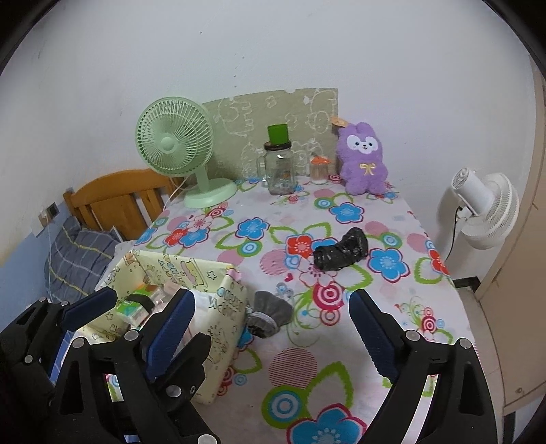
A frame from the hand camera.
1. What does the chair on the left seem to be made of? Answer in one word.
Wood
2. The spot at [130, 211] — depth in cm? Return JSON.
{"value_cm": 80.8}
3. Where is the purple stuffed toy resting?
The purple stuffed toy is on the table.
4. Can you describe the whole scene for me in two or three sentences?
A table with a white, flower-patterned cloth stands against a pale wall, holding a green fan, a glass jar with a green lid, a purple plush toy, two dark objects and an open box of items. A wooden chair is on the left and a white fan is on the right. Black gripper parts show at the bottom corners.
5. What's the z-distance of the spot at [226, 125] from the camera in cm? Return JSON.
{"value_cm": 58.8}
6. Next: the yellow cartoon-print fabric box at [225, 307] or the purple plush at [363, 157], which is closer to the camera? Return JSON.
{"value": "yellow cartoon-print fabric box"}
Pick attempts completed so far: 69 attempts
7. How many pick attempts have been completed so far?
69 attempts
